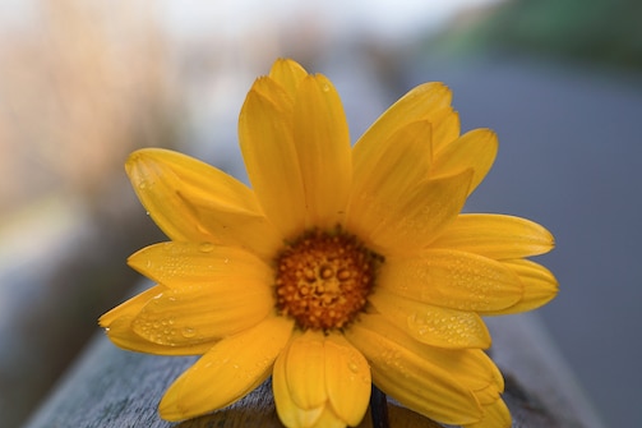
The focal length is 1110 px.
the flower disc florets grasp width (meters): 0.015
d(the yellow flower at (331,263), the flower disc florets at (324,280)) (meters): 0.003
